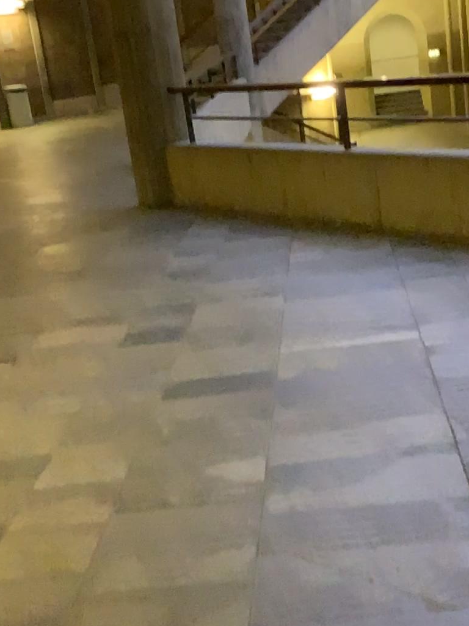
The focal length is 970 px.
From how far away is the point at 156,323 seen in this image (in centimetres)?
470

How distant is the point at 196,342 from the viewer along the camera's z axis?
4.36 metres

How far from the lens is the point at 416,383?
3.54 metres

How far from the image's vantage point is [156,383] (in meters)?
3.94

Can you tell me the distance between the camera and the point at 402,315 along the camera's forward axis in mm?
4284

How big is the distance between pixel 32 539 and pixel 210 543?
1.77ft

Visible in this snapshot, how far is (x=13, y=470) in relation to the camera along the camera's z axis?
10.9 ft

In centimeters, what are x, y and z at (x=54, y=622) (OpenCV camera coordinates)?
(-43, 75, 244)

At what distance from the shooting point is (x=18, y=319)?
5085 mm

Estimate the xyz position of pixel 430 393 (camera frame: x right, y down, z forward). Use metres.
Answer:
(0.70, 0.29, 3.45)

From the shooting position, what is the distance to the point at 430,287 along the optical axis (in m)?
4.60

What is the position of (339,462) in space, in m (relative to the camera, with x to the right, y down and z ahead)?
(0.33, 0.46, 3.04)

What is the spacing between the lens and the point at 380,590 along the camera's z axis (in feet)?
7.72
